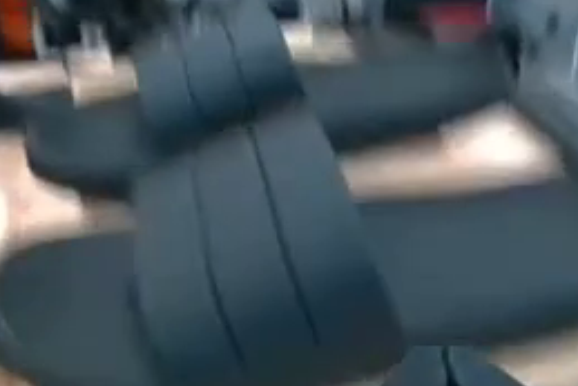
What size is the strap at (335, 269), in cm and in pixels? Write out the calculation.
Actual span ≈ 10.3 cm
Edge pixels: (276, 113), (373, 370)
Apparent span = √((373 − 276)² + (370 − 113)²) = 275 px
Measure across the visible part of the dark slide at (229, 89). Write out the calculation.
Actual span ≈ 24.8 cm
Edge pixels: (24, 133), (443, 44)
Apparent span = √((443 − 24)² + (133 − 44)²) = 428 px
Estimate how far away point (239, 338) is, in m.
0.233
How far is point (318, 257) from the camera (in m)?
0.236
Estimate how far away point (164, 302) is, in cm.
23.1
